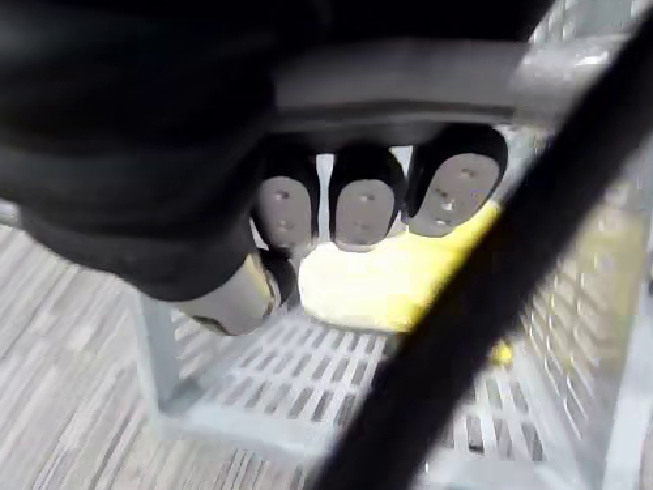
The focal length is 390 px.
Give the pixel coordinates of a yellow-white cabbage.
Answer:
[409, 278]

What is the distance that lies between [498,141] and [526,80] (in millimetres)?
20

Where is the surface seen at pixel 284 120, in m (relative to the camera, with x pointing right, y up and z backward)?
(-0.007, 0.021, -0.069)

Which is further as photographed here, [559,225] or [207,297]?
[207,297]

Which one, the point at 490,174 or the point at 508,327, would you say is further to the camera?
the point at 490,174

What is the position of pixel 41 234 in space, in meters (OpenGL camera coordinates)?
(-0.050, 0.002, -0.066)

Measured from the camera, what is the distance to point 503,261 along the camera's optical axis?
5.6cm

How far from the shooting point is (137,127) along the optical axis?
0.053m

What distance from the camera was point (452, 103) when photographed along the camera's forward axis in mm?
70

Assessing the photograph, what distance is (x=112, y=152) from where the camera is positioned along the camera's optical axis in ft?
0.179

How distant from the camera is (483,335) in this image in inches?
2.20

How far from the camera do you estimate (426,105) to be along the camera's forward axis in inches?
2.79

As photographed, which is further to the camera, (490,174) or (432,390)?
(490,174)

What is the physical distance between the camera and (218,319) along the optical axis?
3.87 inches

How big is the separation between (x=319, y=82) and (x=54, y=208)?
0.047 metres

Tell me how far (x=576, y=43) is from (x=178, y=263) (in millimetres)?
77

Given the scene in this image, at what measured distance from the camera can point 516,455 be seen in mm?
213
